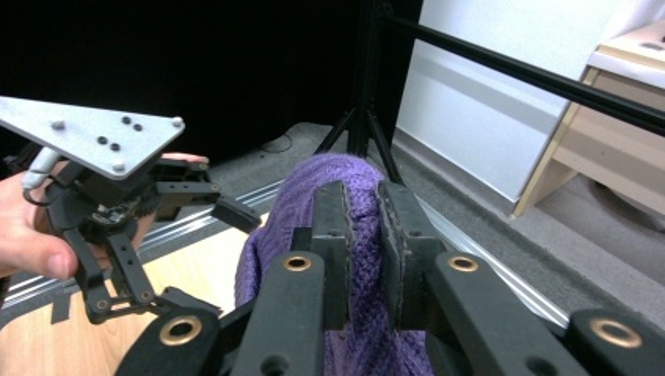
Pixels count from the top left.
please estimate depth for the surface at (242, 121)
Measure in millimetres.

About 1567 millimetres.

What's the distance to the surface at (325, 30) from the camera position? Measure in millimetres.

About 1529 millimetres.

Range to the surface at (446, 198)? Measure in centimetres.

About 158.6 centimetres.

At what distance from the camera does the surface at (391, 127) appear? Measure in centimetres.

About 164.1 centimetres.

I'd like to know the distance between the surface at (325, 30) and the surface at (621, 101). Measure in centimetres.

About 113.7 centimetres.

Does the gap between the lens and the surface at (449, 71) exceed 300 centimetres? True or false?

False.

